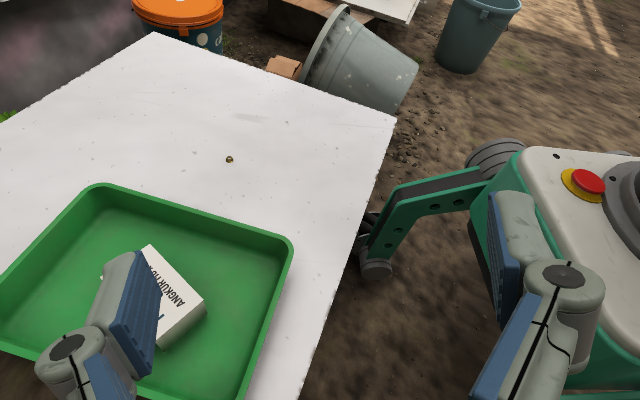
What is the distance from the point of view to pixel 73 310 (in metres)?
0.382

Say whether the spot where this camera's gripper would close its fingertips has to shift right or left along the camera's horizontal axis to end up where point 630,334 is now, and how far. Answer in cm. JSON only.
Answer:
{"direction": "right", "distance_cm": 23.9}

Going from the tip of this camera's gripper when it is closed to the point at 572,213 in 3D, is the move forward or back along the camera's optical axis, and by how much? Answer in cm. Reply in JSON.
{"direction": "forward", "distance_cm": 19.8}

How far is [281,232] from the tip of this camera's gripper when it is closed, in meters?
0.371

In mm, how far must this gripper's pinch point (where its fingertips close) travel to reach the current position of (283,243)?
314

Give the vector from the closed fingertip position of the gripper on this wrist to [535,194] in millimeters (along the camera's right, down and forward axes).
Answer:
(226, -23, 217)

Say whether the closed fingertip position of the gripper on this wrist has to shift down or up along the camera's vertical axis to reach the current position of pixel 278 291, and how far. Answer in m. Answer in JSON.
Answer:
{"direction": "down", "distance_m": 0.090}

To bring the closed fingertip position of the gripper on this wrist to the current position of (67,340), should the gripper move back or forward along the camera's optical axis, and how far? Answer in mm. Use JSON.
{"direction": "back", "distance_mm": 41}

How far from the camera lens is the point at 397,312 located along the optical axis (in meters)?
0.654

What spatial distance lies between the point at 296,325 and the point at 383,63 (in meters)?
0.629

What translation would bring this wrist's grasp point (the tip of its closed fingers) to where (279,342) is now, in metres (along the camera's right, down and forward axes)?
(-0.046, 0.154, 0.271)

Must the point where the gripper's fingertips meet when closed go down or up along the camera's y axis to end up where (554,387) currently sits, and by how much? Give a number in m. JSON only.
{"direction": "down", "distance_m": 0.017}

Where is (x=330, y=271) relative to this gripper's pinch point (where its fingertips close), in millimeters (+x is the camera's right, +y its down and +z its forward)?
(17, 83, 339)

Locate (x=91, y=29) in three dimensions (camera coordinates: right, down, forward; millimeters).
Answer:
(-607, -453, 877)

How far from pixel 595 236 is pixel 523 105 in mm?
1100

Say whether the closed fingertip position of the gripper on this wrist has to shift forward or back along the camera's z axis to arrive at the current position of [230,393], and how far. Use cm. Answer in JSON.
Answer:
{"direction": "forward", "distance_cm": 23.0}

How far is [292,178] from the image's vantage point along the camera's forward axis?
1.835ft

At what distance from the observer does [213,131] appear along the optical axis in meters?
0.599

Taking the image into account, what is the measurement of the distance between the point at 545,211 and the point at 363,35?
62.5 centimetres

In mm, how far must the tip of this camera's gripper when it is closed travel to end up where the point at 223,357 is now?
317
